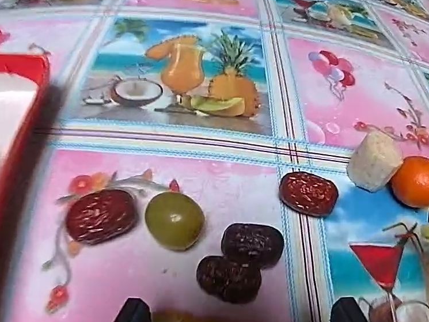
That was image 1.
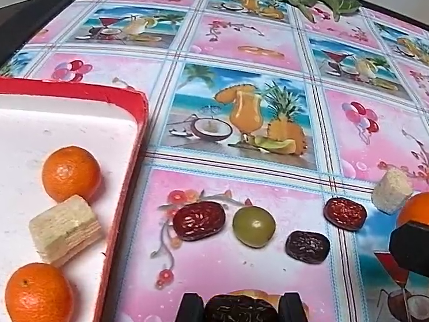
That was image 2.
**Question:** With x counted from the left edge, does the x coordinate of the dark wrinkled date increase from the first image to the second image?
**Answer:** yes

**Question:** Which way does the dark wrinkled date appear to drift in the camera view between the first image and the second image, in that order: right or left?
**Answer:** right

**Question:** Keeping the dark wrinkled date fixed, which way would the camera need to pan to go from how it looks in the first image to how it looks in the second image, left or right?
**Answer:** left

